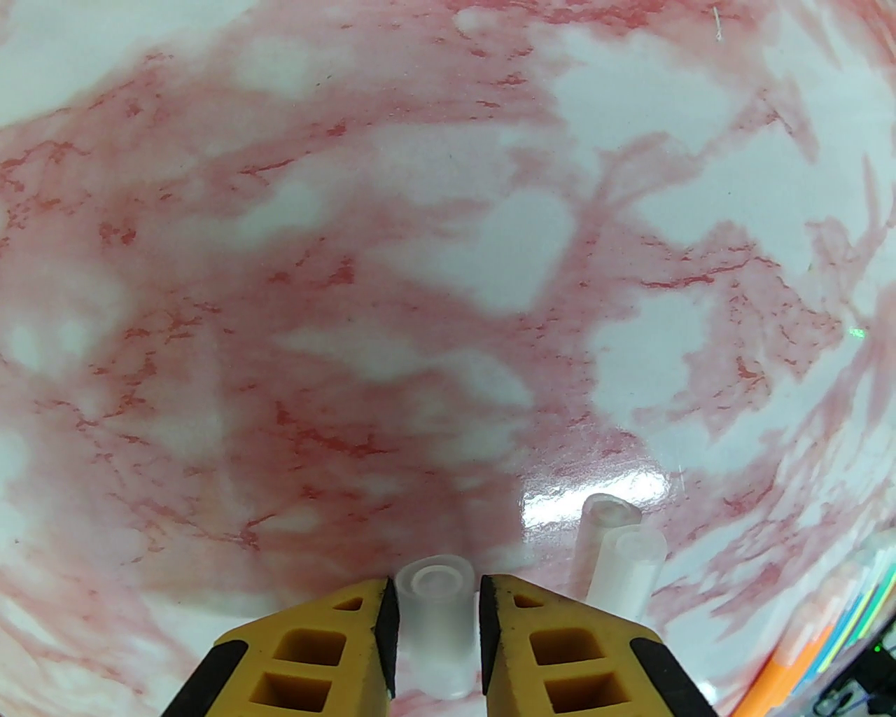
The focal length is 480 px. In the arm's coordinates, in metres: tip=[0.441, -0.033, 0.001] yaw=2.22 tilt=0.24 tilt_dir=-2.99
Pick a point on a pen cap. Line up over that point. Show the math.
Pen cap: pixel (633, 551)
Going straight down, the gripper lands at: (411, 579)
Offset right in the image ~ 0.048 m
Offset up in the image ~ 0.005 m
Image right, in the arm's axes = (cos(yaw), sin(yaw)) = (cos(2.22), sin(2.22)) = (-0.605, 0.797)
Image up, in the arm's axes = (-sin(yaw), cos(yaw)) = (-0.797, -0.605)
Move = offset right * image right + offset up * image up = 0.048 * (-0.605, 0.797) + 0.005 * (-0.797, -0.605) = (-0.033, 0.035) m
Target = tip + move = (0.441, -0.033) + (-0.033, 0.035) = (0.408, 0.002) m
Distance to move = sqrt((-0.033)**2 + 0.035**2) = 0.048 m
Lined up already (within 0.02 m)? 0.048 >= 0.02, so no
